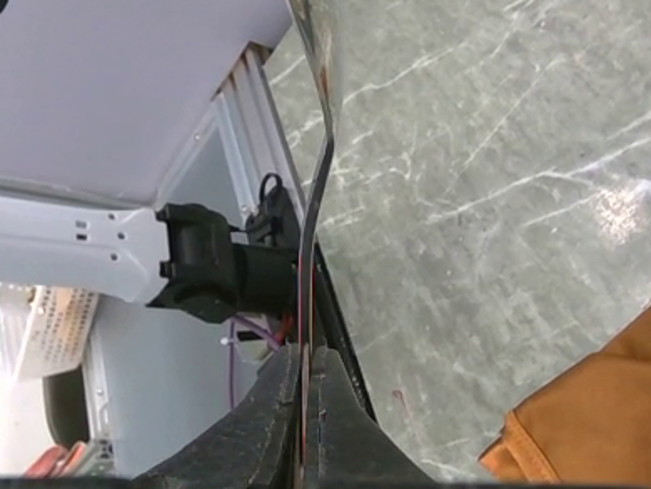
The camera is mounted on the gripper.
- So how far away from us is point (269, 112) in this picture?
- The camera is 71.2 cm from point (269, 112).
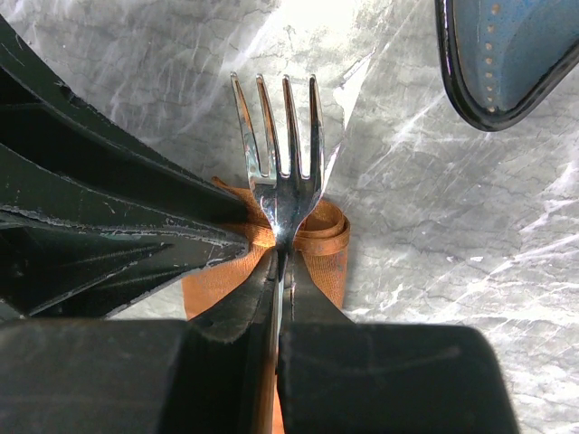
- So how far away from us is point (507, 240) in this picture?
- The camera is 15.8 cm from point (507, 240).
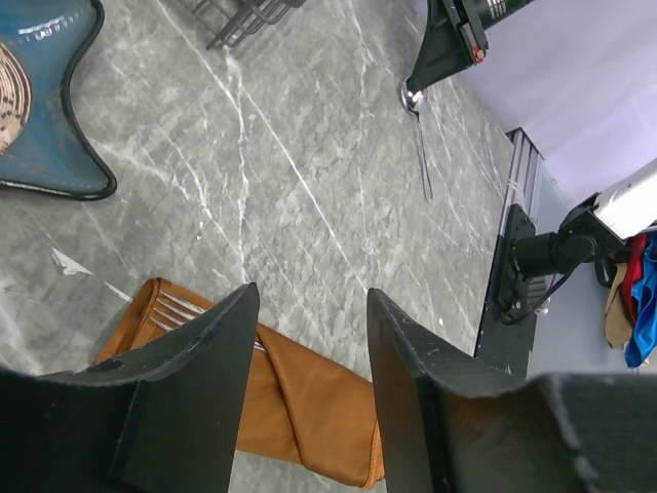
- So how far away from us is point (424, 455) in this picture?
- The camera is 6.2 cm from point (424, 455).
